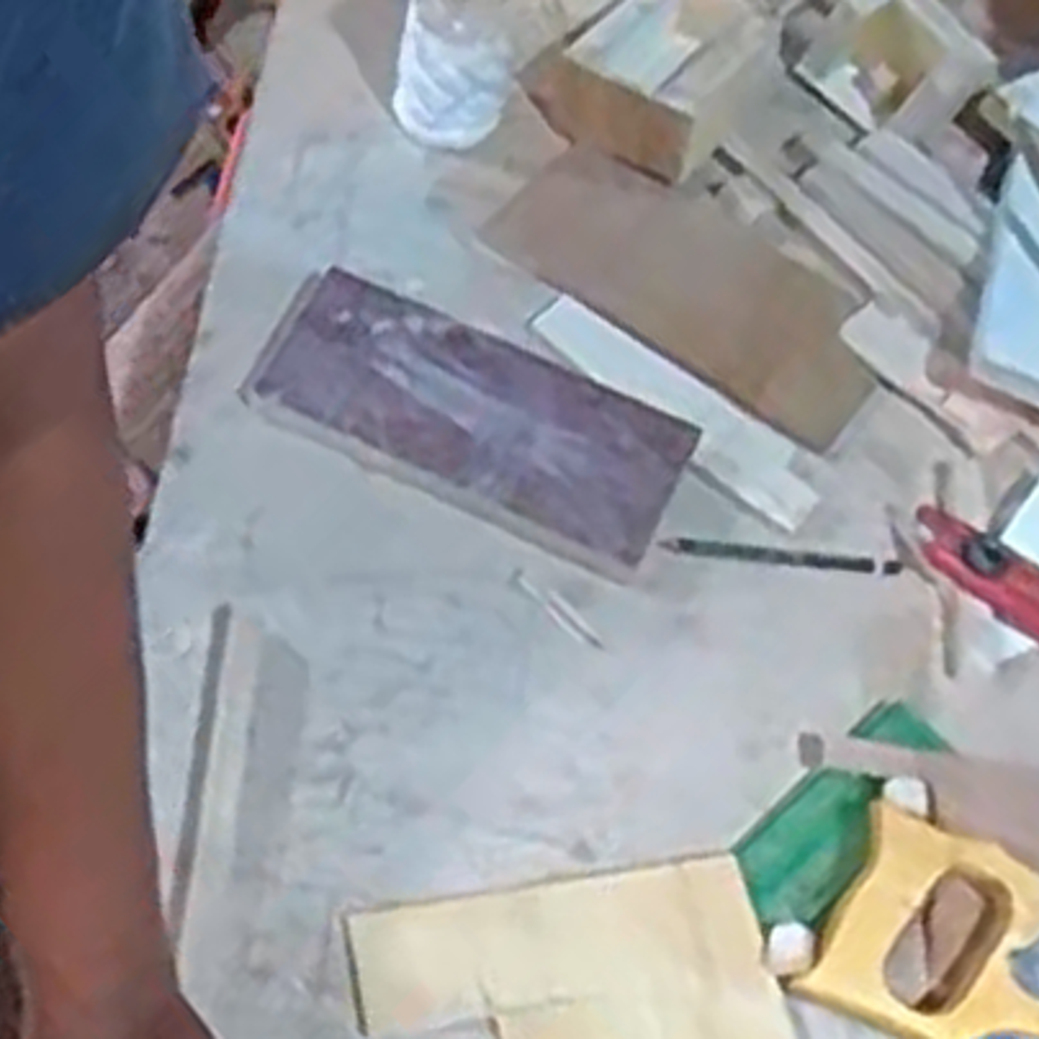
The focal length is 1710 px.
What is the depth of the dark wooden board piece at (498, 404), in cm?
86.4
